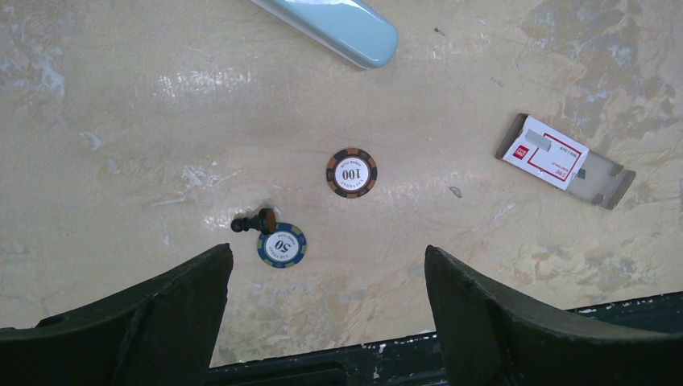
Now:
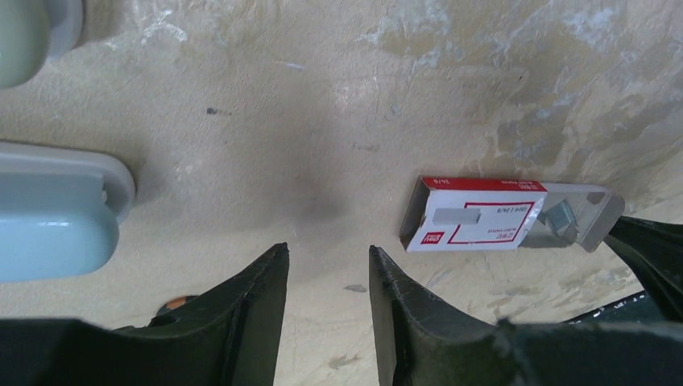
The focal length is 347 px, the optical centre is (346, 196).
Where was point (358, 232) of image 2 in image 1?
[474, 141]
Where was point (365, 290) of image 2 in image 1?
[460, 196]
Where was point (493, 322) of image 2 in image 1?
[532, 277]
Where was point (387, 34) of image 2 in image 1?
[526, 22]
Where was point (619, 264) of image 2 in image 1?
[628, 254]
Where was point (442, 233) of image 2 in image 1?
[527, 150]
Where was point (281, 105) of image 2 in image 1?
[468, 40]
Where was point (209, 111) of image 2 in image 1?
[435, 29]
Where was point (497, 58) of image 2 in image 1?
[573, 54]
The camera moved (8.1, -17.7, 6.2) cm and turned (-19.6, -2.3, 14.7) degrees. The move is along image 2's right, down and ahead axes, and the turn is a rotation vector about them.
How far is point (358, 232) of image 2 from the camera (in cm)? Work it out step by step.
In image 1: (474, 141)
Lens distortion: small
With the camera's turn undone = (474, 141) rotated by (19.6, 2.3, -14.7) degrees = (472, -34)
Parallax in y = -34 - 232 = -266 px
Pixels from centre = -34 - 196 = -230 px
Depth = (focal length · move down - pixels from centre · move ahead) / parallax = (347 · (-17.7) - (-230) · 6.2) / (-266) = (-6141.9 - (-1426)) / (-266) = -4715.9 / (-266) = 17.7 cm
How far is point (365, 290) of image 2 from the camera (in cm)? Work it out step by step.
In image 1: (460, 196)
Lens distortion: small
With the camera's turn undone = (460, 196) rotated by (19.6, 2.3, -14.7) degrees = (465, 38)
Parallax in y = 38 - 290 = -252 px
Pixels from centre = 38 - 196 = -158 px
Depth = (focal length · move down - pixels from centre · move ahead) / parallax = (347 · (-17.7) - (-158) · 6.2) / (-252) = (-6141.9 - (-979.6)) / (-252) = -5162.3 / (-252) = 20.5 cm
